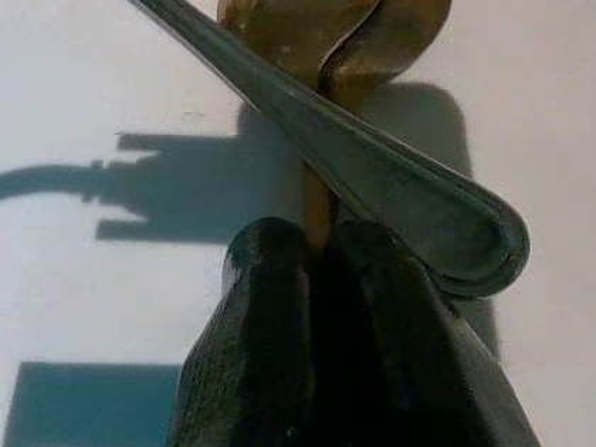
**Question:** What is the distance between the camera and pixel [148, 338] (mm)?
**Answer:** 101 millimeters

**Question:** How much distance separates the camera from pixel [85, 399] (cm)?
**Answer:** 9.8 centimeters

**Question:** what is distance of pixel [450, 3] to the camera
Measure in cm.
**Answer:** 12.4 centimeters

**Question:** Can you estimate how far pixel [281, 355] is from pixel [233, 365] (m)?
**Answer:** 0.006 meters

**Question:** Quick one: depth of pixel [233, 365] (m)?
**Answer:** 0.066 meters

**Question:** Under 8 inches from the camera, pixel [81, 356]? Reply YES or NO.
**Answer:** YES

